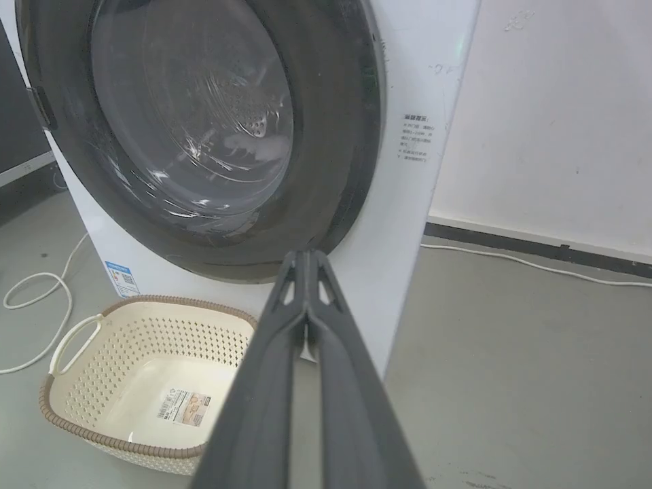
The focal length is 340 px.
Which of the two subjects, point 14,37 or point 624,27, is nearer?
point 14,37

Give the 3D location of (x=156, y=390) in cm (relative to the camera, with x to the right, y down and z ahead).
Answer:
(-31.4, 27.0, 58.9)

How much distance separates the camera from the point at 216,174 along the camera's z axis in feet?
1.579

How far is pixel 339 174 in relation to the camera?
1.082 ft

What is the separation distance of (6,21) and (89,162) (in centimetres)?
21.6

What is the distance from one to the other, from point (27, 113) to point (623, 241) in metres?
1.742

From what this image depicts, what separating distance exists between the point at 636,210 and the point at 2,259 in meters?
1.679

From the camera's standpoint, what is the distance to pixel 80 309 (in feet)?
2.406

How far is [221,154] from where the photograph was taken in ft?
1.519

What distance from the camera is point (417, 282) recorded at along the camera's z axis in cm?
86.0

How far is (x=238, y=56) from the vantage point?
1.185ft

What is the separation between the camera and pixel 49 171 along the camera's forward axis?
113.5cm

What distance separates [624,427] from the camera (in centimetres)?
58.7

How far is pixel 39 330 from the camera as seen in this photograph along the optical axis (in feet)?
2.241

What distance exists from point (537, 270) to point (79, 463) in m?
1.073

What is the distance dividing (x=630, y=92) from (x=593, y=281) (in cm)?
44.6

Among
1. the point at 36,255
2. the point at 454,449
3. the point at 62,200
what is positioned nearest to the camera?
the point at 454,449

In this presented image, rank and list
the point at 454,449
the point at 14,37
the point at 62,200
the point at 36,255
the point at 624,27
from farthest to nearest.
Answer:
the point at 62,200 > the point at 36,255 > the point at 624,27 > the point at 454,449 > the point at 14,37

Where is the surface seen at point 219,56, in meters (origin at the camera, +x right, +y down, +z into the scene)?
(-0.124, -0.219, 0.372)

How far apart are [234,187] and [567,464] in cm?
67.7

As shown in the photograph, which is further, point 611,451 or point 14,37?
point 611,451

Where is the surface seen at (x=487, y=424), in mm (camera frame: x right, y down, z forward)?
(276, 309, 589)

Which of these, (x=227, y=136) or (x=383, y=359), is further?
(x=383, y=359)
